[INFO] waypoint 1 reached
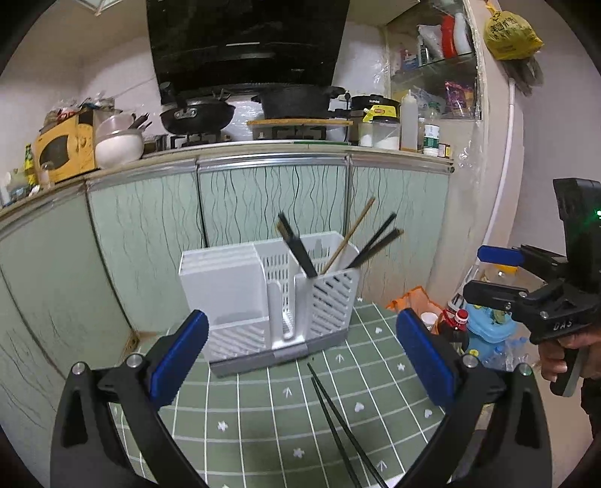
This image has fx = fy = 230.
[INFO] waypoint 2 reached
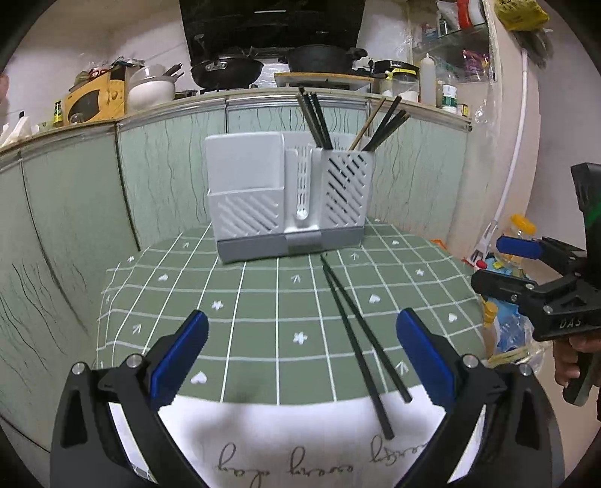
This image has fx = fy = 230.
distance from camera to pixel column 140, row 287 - 275 mm
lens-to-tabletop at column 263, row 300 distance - 274 mm
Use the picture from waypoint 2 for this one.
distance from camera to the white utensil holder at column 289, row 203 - 324 mm
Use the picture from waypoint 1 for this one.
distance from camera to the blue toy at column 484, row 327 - 620 mm
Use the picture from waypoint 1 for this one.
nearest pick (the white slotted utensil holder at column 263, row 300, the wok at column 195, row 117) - the white slotted utensil holder
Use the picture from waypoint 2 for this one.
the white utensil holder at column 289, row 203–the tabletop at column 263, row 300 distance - 141 mm
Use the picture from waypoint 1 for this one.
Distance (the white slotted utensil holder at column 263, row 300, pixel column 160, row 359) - 228 mm
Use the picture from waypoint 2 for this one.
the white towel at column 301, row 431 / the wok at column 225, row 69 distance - 1040 mm
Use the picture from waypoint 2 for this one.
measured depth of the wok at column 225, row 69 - 667 mm
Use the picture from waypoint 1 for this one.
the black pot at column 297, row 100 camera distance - 746 mm
